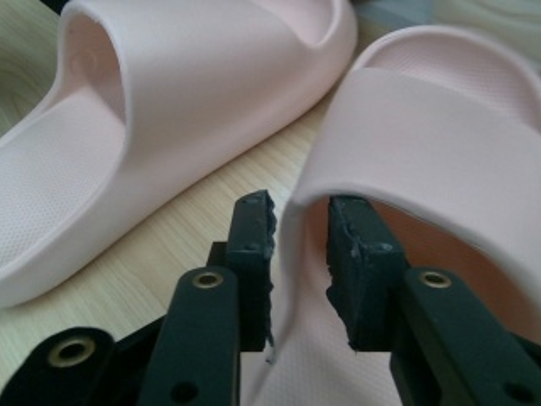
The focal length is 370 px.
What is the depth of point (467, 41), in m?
0.167
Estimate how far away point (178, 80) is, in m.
0.152
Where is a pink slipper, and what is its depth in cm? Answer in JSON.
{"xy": [190, 75], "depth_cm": 15.5}
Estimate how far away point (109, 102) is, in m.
0.210
